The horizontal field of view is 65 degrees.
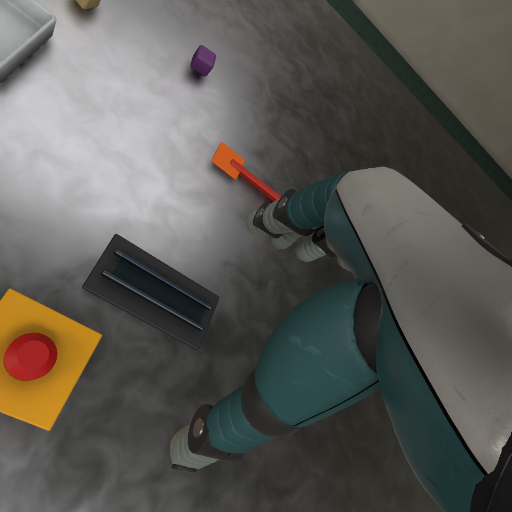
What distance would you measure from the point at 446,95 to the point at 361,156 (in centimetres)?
323.6

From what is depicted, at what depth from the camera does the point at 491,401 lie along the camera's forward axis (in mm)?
66

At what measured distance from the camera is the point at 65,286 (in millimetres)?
501

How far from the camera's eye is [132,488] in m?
0.475

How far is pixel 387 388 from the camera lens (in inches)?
3.37

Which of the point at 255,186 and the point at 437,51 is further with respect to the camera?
the point at 437,51

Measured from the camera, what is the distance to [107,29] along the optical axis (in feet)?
2.159

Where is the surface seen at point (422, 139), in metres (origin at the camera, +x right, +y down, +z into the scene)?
(0.497, -0.348, 1.208)

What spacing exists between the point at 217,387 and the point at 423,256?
529 mm

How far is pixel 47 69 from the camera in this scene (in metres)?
0.575

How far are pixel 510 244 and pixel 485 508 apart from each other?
152.5 centimetres

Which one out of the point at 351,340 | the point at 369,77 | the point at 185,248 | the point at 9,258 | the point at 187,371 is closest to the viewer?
the point at 351,340

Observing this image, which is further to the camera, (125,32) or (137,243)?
(125,32)

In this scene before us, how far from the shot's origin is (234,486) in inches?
21.56

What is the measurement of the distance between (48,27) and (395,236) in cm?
64.0

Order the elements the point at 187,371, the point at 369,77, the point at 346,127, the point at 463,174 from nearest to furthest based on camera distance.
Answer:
the point at 187,371 → the point at 346,127 → the point at 369,77 → the point at 463,174

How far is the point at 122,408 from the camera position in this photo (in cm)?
49.6

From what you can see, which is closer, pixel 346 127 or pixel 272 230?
pixel 272 230

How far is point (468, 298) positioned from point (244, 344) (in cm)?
56.7

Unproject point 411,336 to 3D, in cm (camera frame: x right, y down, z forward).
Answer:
(3.1, 1.6, 8.0)

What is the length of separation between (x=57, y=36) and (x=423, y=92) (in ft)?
11.629

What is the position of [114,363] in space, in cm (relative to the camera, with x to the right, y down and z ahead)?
(-17.7, 13.5, 50.6)

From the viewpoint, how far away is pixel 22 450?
42.6 cm
